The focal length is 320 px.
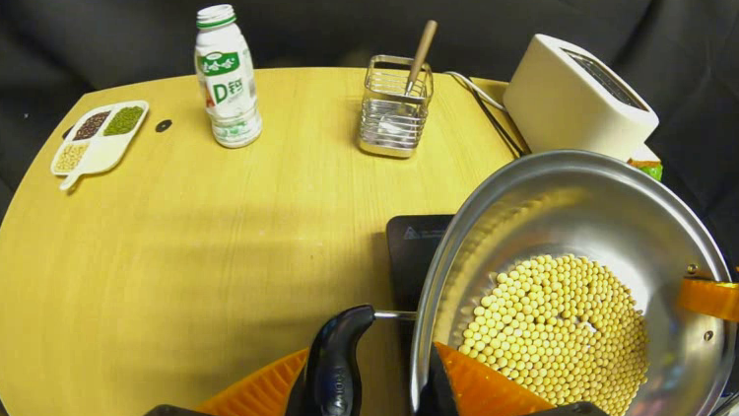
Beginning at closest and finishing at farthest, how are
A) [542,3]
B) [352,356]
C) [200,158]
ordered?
[352,356] → [200,158] → [542,3]

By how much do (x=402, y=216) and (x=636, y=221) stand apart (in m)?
0.20

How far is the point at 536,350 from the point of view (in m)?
0.17

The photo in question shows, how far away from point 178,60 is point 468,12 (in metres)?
0.57

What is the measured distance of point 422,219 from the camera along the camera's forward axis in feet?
0.83

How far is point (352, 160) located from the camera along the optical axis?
366mm

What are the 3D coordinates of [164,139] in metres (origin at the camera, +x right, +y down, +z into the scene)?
(-0.291, -0.110, 0.369)

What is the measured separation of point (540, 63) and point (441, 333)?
42.2 centimetres

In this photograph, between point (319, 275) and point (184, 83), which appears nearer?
point (319, 275)

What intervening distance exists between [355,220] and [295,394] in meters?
0.23

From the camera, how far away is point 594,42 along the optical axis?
1.635ft

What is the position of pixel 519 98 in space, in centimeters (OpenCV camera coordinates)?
(23.2, -19.2, 42.1)

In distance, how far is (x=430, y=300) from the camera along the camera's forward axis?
0.389 feet

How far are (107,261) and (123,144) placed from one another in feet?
0.63

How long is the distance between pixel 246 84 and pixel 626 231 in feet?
1.33

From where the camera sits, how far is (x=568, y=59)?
30.7 cm

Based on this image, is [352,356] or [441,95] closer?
[352,356]

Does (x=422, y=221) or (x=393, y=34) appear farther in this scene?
(x=393, y=34)

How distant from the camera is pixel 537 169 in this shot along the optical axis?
17.2 centimetres

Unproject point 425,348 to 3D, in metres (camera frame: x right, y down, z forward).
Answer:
(0.021, 0.061, 0.109)

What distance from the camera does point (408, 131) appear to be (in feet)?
1.13

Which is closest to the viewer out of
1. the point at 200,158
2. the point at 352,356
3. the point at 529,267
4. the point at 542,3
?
the point at 352,356

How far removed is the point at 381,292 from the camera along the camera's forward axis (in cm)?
26.5
